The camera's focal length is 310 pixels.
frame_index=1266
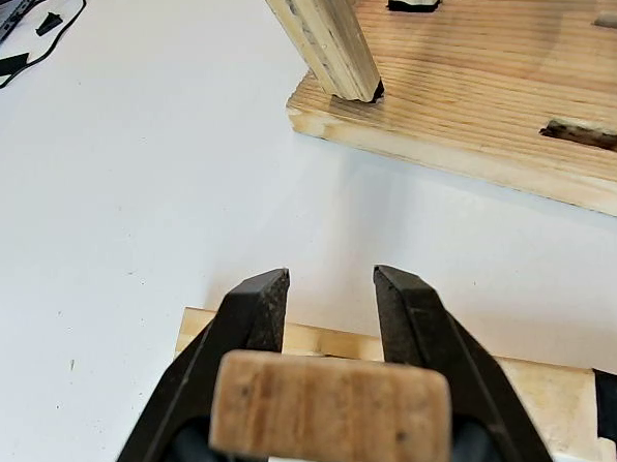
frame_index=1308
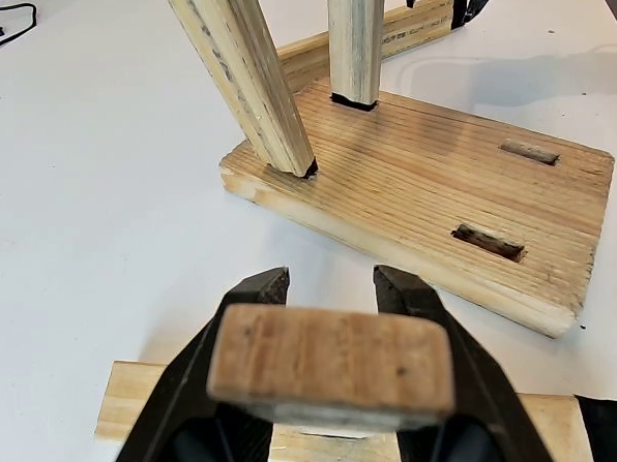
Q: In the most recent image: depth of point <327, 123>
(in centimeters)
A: 24.2
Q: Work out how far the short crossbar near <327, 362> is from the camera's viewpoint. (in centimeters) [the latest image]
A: 5.2
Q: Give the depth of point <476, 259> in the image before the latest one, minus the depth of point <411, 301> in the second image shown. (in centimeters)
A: 10.7
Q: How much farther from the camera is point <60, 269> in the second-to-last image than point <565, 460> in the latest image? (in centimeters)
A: 17.6
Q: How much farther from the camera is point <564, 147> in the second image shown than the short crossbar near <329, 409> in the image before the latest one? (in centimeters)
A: 15.6
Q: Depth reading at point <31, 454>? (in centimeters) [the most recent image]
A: 14.3
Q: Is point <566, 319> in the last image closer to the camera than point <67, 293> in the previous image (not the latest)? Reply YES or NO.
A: YES
